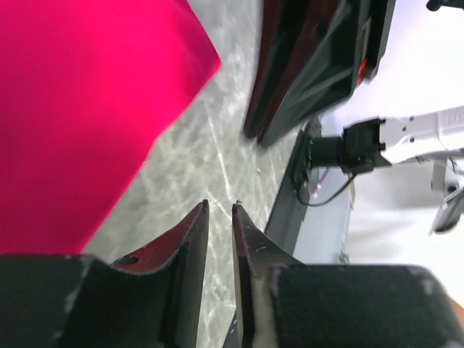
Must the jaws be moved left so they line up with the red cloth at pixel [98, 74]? Yes.
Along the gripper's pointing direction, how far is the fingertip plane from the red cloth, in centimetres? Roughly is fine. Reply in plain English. 8 cm forward.
